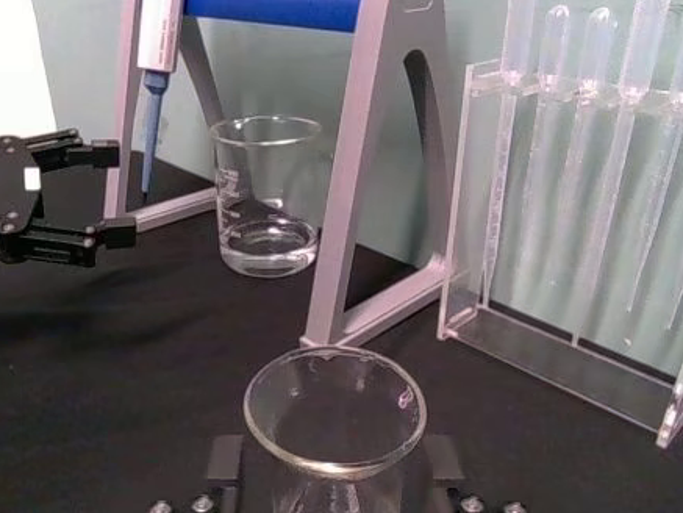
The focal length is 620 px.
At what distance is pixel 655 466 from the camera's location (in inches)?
13.04

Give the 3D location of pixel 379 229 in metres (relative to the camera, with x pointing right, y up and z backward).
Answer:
(0.033, 0.024, -0.555)

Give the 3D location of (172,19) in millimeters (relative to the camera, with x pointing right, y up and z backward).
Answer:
(-130, 182, -466)

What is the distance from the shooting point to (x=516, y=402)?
1.229 ft

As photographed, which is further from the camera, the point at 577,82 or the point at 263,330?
the point at 263,330

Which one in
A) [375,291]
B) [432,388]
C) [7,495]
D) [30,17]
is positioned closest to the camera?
[7,495]

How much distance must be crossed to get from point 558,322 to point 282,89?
325 millimetres

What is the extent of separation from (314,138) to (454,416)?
0.773 ft

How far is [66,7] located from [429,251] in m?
0.666

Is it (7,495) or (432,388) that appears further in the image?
(432,388)

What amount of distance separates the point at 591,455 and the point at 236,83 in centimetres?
47.3

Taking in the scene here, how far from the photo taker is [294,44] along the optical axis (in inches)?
21.81

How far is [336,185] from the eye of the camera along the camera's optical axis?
14.86 inches

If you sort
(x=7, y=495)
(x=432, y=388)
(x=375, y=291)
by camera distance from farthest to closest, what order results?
1. (x=375, y=291)
2. (x=432, y=388)
3. (x=7, y=495)

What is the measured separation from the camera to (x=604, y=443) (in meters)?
0.345

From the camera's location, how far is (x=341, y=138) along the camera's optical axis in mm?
372

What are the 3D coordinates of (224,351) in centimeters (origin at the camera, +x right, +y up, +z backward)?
(-8.0, -6.5, -41.5)

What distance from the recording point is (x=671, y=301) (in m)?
0.389

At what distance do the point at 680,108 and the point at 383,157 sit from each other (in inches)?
9.90

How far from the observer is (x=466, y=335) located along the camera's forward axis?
430 mm

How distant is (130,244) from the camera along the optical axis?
35.3 centimetres

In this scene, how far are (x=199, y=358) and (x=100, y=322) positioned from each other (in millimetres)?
90

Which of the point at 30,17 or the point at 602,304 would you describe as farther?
the point at 30,17
